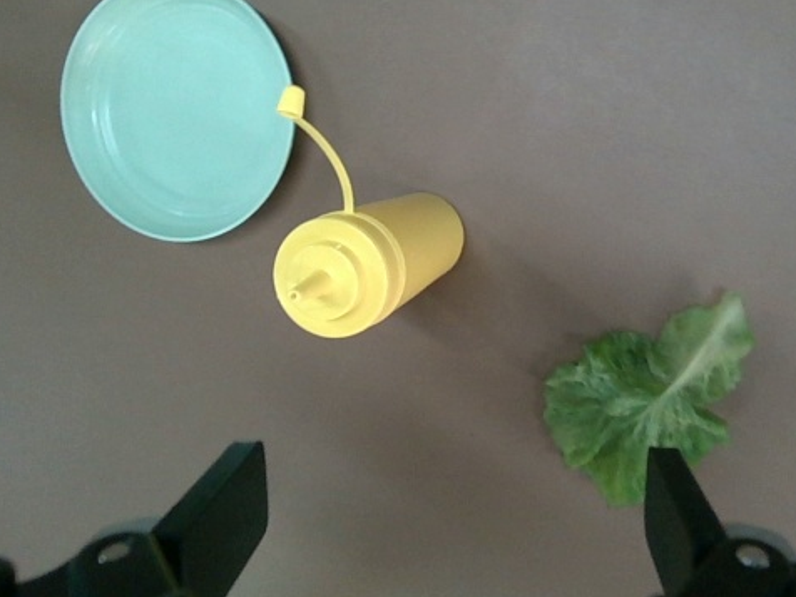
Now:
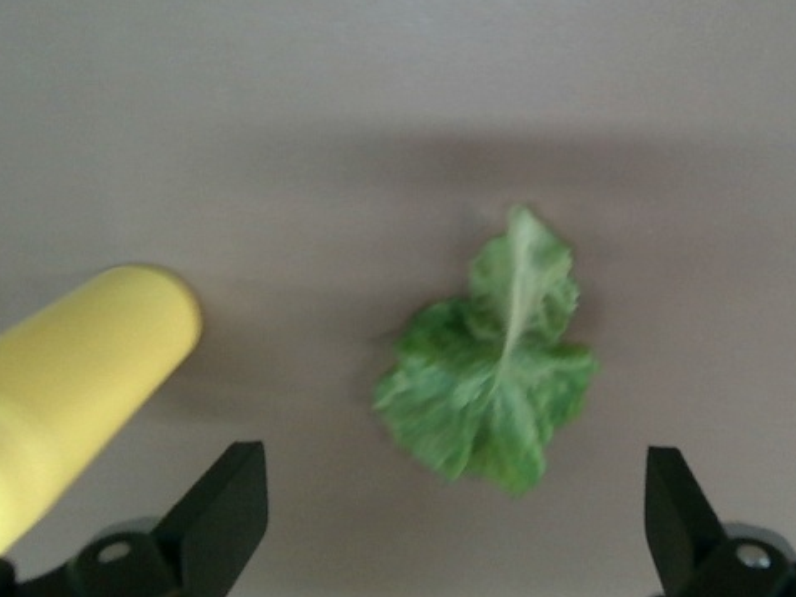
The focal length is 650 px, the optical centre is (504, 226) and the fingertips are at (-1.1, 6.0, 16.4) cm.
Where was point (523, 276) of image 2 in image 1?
[711, 343]
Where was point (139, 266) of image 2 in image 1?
[444, 199]
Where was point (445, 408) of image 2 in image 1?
[596, 411]
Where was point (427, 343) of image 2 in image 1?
[609, 356]
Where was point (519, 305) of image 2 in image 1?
[696, 363]
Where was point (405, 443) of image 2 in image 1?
[550, 422]
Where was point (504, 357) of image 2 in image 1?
[663, 395]
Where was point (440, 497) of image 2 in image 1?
[552, 477]
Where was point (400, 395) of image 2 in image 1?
[570, 383]
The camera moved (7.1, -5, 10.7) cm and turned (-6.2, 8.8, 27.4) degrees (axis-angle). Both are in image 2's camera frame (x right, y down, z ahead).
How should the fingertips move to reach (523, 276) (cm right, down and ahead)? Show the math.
Same point in image 1: (711, 343)
Lens distortion: small
Corrected for the turn = (711, 343) rotated by (6.2, -8.8, -27.4) degrees = (621, 191)
Disparity in x = 621 − 523 = 98 px
Pixels from centre = 621 − 504 = 117 px
Depth = (focal length × move right − pixels from centre × move ahead) / disparity = (650 × 7.1 − 117 × 10.7) / 98 = (4615 − 1251.9) / 98 = 3363.1 / 98 = 34.3 cm
Right of the camera = (x − centre x) × depth / focal length = (523 − 504) × 34.3 / 650 = 1.0 cm
Down from the camera = (y − centre y) × depth / focal length = (276 − 226) × 34.3 / 650 = 2.6 cm
From the fingertips = (right, down, depth) − fingertips = (1.0, 2.6, 34.3) − (-1.1, 6.0, 16.4) = (2.1, -3.4, 17.9) cm
Between the fingers? no
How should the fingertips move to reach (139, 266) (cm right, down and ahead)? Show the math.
Same point in image 1: (444, 199)
Lens distortion: small
Corrected for the turn = (444, 199) rotated by (6.2, -8.8, -27.4) degrees = (321, 185)
Disparity in x = 321 − 139 = 182 px
Pixels from centre = 321 − 504 = -183 px
Depth = (focal length × move right − pixels from centre × move ahead) / disparity = (650 × 7.1 − (-183) × 10.7) / 182 = (4615 − (-1958.1)) / 182 = 6573.1 / 182 = 36.1 cm
Right of the camera ≈ -20.4 cm
Down from the camera ≈ 2.2 cm
From the fingertips = (right, down, depth) − fingertips = (-20.4, 2.2, 36.1) − (-1.1, 6.0, 16.4) = (-19.3, -3.8, 19.7) cm
Between the fingers? no
